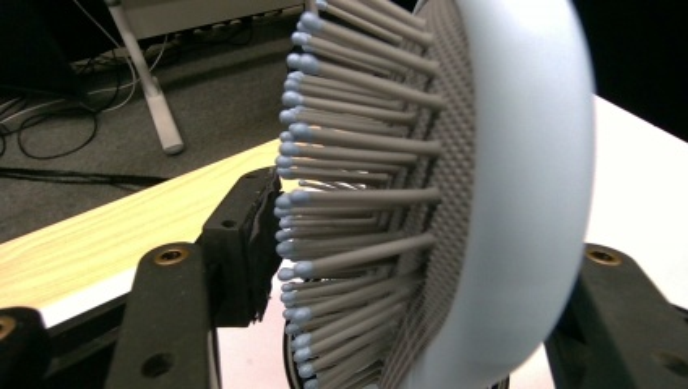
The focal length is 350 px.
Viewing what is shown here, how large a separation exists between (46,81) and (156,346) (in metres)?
1.626

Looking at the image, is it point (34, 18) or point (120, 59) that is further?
point (120, 59)

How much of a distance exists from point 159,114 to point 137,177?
12.13 inches

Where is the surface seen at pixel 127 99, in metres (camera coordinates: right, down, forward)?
(-0.910, -0.401, 1.469)

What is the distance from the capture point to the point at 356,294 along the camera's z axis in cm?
6.9

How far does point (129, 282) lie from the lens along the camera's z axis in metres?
0.260

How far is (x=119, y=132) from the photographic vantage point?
135.7 cm

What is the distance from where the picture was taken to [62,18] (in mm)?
1407

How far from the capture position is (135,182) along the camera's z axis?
1193 millimetres

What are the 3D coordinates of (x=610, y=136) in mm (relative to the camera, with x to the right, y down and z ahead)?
(288, -63, 376)

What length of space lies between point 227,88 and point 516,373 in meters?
1.586

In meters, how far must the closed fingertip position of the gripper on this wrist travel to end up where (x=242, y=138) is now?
1.316

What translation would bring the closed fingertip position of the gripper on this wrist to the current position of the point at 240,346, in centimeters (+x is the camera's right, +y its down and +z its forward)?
(-7.8, 9.3, 11.9)

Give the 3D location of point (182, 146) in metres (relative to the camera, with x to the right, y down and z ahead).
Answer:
(-0.586, -0.176, 1.277)

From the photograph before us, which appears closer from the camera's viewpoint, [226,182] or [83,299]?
[83,299]

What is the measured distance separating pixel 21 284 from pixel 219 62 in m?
1.630

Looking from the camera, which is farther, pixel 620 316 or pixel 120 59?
pixel 120 59

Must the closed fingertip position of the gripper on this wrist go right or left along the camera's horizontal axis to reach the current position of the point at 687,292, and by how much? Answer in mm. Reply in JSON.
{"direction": "right", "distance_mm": 248}

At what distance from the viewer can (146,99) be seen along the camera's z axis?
1.461m

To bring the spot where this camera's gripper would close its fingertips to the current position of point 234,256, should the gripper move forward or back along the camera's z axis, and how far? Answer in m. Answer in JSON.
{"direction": "back", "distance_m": 0.028}

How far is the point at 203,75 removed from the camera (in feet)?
5.323

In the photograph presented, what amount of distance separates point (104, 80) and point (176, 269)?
1.898 m

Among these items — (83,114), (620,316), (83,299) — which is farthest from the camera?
(83,114)

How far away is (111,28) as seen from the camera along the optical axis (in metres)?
1.447

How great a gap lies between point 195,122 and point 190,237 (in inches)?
48.65

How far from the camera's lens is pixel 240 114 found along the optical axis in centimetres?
144.3

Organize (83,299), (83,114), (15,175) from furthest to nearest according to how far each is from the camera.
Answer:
(83,114) → (15,175) → (83,299)
